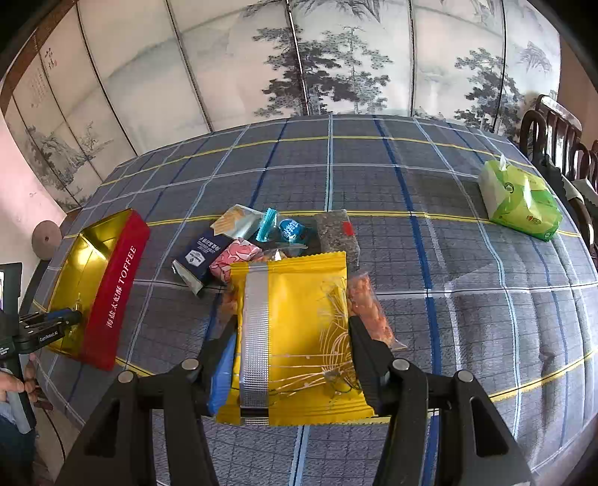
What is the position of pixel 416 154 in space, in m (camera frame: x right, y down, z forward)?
(0.214, -0.182, 0.330)

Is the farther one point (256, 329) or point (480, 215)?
point (480, 215)

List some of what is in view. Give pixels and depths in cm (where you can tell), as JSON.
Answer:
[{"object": "checked tablecloth", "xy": [411, 187], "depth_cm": 28.0}, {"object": "painted folding screen", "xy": [299, 56]}, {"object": "tin", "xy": [120, 284], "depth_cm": 23.3}, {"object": "yellow snack pouch", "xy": [295, 337], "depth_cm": 10.5}, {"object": "green tissue pack", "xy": [520, 202]}]

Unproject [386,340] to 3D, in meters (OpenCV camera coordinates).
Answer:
(0.063, 0.056, 0.141)

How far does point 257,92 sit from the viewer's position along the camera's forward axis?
2.600ft

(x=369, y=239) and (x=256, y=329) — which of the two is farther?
(x=369, y=239)

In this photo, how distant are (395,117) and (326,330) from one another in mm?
547

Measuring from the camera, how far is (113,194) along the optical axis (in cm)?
45.9

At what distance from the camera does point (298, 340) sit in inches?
4.07

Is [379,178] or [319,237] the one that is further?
[379,178]

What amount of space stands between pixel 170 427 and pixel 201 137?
0.66 m

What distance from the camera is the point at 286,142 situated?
408 millimetres

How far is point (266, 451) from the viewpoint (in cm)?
13.3

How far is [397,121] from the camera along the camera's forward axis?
423mm

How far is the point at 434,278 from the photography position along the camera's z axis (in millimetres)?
197

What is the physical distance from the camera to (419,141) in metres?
0.36

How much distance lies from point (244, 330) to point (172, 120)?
123.0 cm

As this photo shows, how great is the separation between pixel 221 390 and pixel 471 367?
0.20 metres
